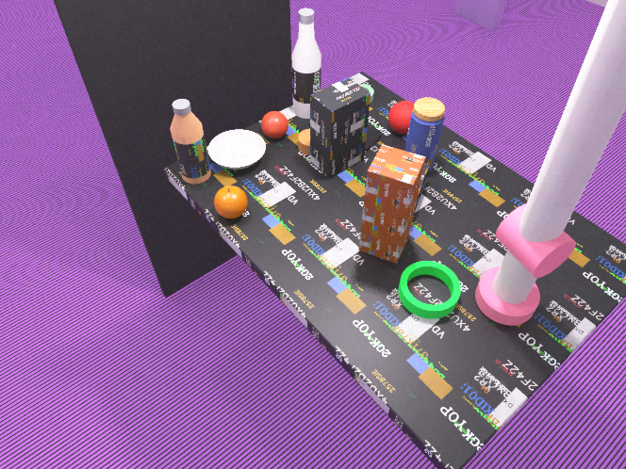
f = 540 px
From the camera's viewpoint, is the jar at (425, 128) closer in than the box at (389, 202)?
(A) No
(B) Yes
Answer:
(A) No
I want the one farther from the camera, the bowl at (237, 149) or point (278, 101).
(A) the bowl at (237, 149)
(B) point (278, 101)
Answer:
(B) point (278, 101)
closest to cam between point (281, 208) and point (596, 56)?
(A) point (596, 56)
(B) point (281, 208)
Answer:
(A) point (596, 56)
